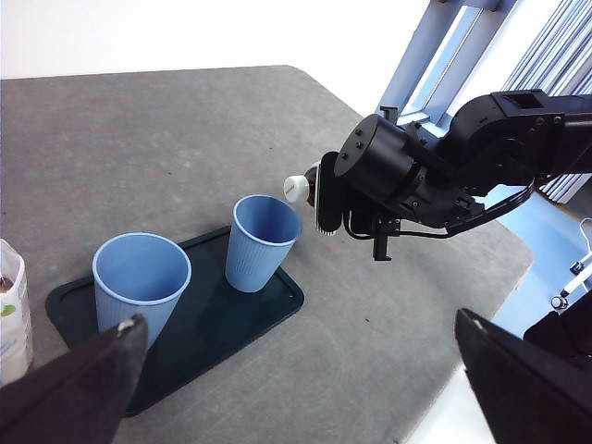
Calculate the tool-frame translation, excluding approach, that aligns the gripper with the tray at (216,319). 10.2 cm to the left; 20.9 cm down
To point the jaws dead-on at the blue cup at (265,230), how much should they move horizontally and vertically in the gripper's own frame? 4.9 cm to the left; 12.8 cm down
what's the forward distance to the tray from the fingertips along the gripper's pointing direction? 31.8 cm
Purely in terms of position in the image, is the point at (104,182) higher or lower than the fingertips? higher
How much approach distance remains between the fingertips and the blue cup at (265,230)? 39.6 cm
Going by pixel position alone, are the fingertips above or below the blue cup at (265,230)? below
